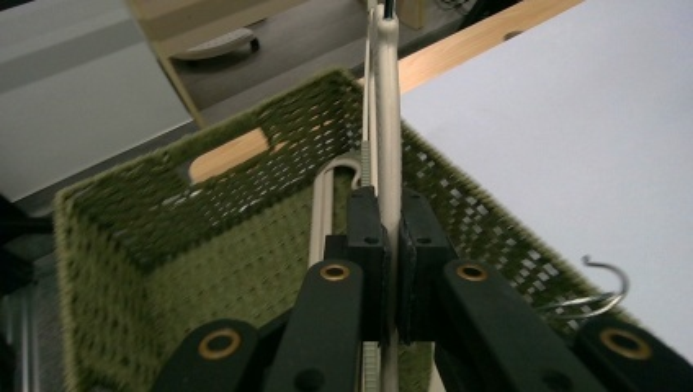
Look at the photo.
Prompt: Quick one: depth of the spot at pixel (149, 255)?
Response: 35.1cm.

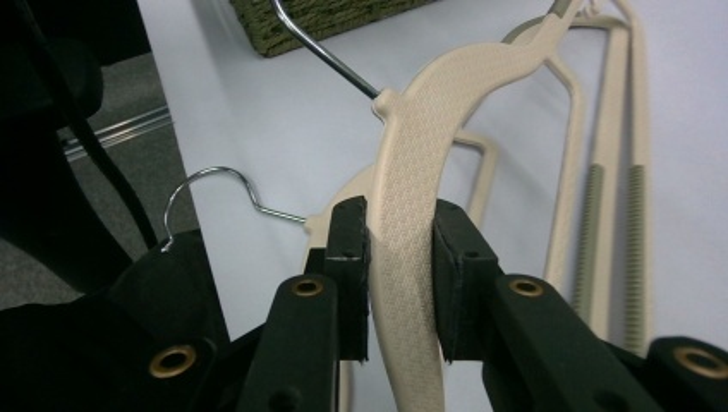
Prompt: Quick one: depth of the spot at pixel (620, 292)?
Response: 15.0cm.

